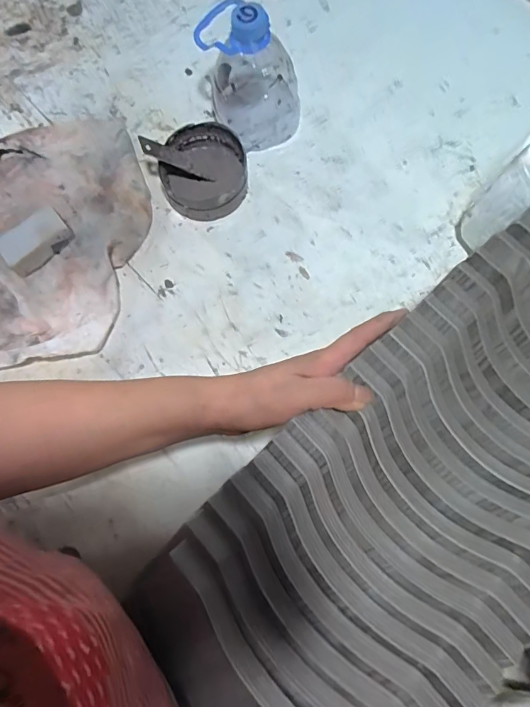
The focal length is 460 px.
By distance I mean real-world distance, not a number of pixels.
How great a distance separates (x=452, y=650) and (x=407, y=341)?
19.4cm

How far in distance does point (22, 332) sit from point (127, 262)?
128mm

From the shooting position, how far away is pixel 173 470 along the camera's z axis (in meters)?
0.43

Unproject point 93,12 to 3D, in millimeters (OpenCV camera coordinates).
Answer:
(-227, -453, 607)

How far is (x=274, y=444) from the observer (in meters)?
0.31

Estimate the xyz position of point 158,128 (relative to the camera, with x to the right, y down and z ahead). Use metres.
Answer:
(-0.126, -0.267, 0.544)

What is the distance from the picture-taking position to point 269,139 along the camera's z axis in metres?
0.53

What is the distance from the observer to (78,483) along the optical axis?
427mm

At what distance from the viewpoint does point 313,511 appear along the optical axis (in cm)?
30.8

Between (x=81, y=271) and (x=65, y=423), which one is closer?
(x=65, y=423)

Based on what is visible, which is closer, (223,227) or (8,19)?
(223,227)

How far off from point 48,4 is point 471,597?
82.4cm

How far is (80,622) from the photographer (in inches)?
8.29

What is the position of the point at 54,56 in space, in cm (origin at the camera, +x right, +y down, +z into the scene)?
(-27.0, -38.1, 58.6)

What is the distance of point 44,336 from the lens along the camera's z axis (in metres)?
0.46

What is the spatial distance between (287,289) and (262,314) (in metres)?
0.04

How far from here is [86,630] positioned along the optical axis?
0.681 feet

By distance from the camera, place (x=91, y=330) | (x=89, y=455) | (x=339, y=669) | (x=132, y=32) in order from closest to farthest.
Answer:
(x=339, y=669) < (x=89, y=455) < (x=91, y=330) < (x=132, y=32)

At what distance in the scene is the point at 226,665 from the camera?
30.3 centimetres

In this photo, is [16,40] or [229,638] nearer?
[229,638]

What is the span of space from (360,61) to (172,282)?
0.36 metres

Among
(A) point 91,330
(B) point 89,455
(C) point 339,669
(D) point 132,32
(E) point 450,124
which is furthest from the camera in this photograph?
(D) point 132,32

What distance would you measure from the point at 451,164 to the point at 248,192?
230 millimetres
